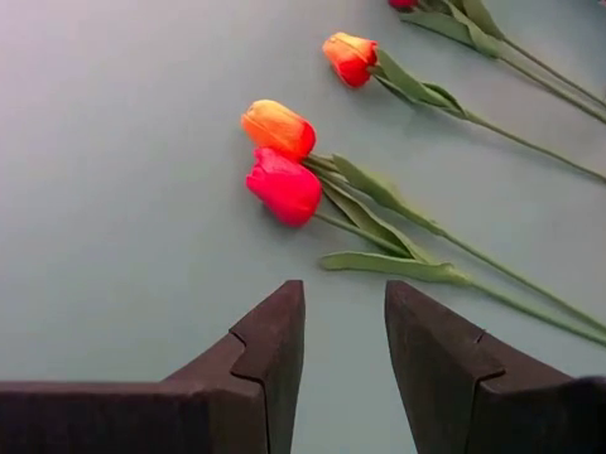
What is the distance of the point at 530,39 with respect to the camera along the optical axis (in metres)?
0.44

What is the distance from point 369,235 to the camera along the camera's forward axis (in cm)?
25.1

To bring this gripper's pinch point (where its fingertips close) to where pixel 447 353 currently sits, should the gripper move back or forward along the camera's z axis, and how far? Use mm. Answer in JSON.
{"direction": "back", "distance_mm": 42}

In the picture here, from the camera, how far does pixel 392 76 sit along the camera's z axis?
0.31 meters

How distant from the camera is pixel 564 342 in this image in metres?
0.27

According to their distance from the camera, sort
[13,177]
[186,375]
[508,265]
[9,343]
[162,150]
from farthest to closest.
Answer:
[508,265] > [162,150] > [13,177] > [9,343] > [186,375]

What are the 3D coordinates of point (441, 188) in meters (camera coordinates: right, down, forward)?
(0.102, -0.028, 0.299)

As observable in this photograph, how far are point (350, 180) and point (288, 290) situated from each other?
16.7 cm

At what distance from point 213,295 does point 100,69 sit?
6.27 inches

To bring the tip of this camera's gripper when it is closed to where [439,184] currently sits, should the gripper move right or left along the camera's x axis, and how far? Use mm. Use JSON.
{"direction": "right", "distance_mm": 89}

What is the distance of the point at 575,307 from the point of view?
0.935 ft

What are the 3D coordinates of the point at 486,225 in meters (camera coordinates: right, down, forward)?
(0.135, -0.001, 0.297)

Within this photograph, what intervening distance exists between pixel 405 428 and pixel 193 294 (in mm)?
131

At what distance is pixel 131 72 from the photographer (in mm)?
260

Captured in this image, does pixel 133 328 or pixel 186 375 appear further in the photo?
pixel 133 328

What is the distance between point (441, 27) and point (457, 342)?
1.274ft

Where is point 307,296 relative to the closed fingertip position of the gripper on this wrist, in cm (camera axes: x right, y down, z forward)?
(-1.0, 1.9, 11.9)

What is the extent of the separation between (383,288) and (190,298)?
0.11 meters

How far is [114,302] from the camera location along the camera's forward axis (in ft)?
0.64

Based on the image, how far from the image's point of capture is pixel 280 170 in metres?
0.23

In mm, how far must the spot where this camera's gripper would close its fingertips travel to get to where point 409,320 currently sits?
27

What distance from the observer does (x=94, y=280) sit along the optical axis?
19.8cm

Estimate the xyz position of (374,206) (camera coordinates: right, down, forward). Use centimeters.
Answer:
(4.7, -1.4, 26.7)

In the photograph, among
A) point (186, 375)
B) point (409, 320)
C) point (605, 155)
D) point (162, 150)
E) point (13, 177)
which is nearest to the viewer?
point (186, 375)

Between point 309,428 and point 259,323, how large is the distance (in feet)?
0.47
